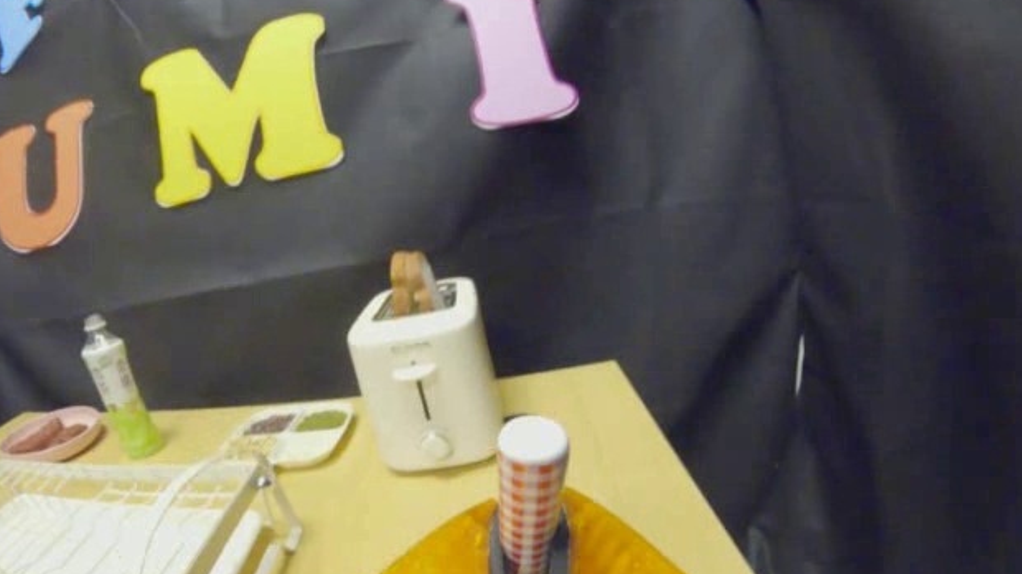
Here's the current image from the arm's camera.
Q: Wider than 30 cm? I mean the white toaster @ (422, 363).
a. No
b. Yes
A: a. No
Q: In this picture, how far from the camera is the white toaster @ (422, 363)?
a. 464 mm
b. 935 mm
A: a. 464 mm
